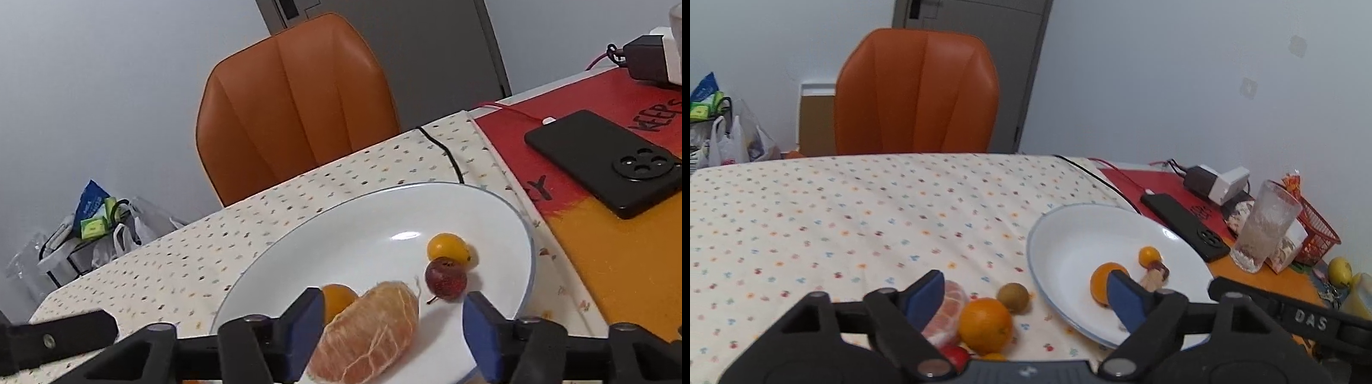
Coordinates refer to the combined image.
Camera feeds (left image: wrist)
The camera's distance to the phone near (x=611, y=161) comes out to 12 inches.
In the real scene, the small citrus near (x=447, y=247) and the peeled segment near (x=369, y=336) are separated by 3 inches, point to point.
The camera sees the peeled segment near (x=369, y=336) at a depth of 9 inches.
Taking depth into account, the small dark fruit near (x=444, y=280) and the phone near (x=611, y=161) are 7 inches apart.
